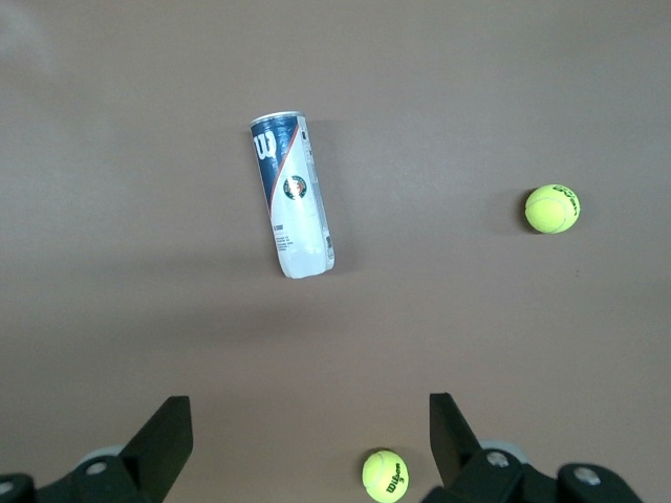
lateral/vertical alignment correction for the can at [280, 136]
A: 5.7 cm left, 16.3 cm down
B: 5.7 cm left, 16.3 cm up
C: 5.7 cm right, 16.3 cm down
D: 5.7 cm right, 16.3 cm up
B: 5.7 cm left, 16.3 cm up
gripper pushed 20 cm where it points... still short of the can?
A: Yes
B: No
A: Yes
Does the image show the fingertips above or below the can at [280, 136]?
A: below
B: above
A: below
